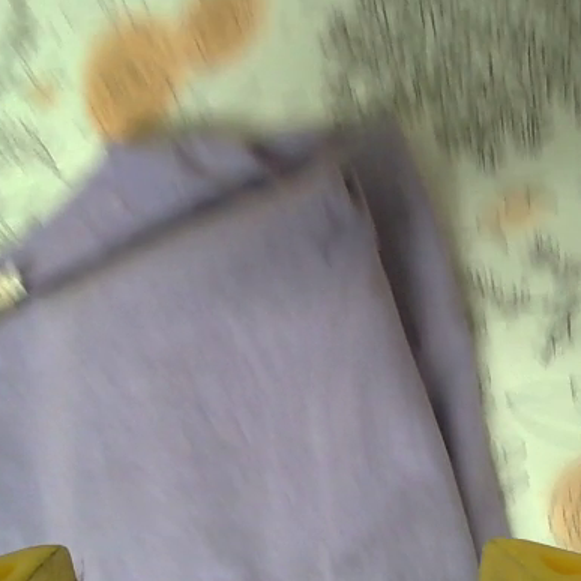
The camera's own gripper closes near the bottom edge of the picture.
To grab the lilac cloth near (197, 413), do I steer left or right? Left
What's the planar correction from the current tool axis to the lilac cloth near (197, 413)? 2.5 cm to the left, then 3.1 cm down
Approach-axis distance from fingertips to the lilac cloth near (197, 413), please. Approximately 9.8 cm
